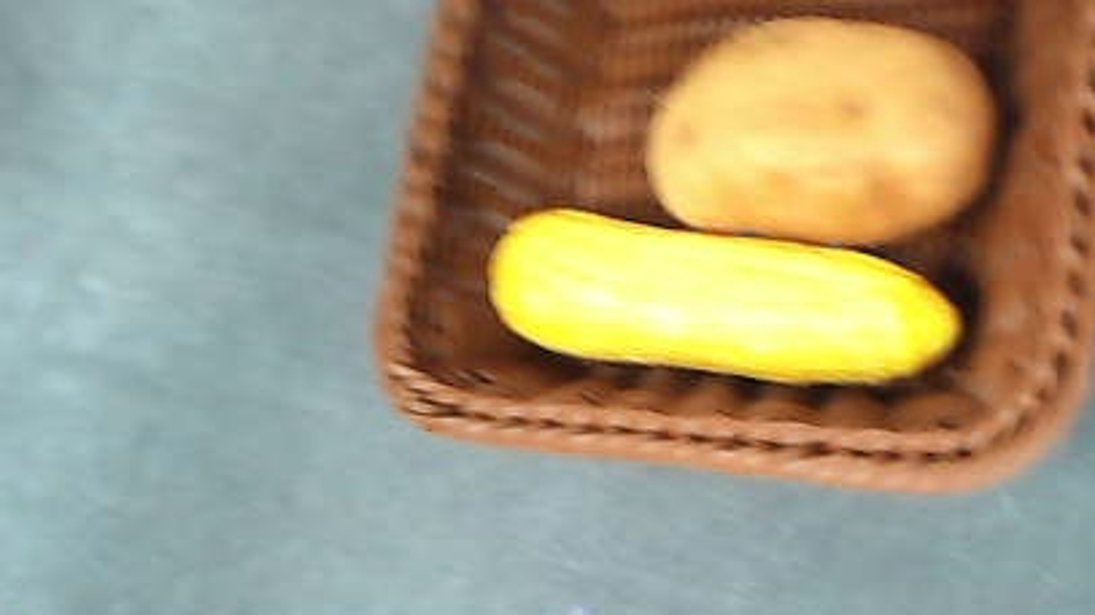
Before I do anything, I need to know how wide the tan potato is. Tell me briefly.
Answer: Looks like 5.6 centimetres.
Longest visible extent of the tan potato? Tell me briefly.
Answer: Around 8.8 centimetres, longest side.
At what distance from the camera does the tan potato appear? Tell me briefly.
Answer: It's roughly 30.6 centimetres from the lens.
